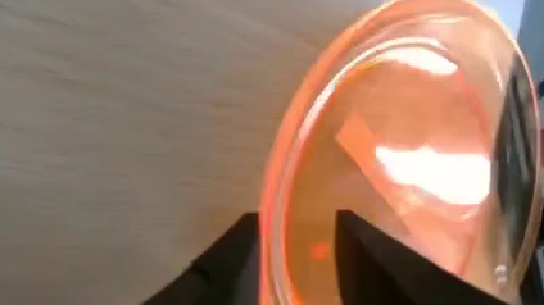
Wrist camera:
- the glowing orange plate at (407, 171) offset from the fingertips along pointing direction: 0.054 m.
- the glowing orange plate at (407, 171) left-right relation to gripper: Right.
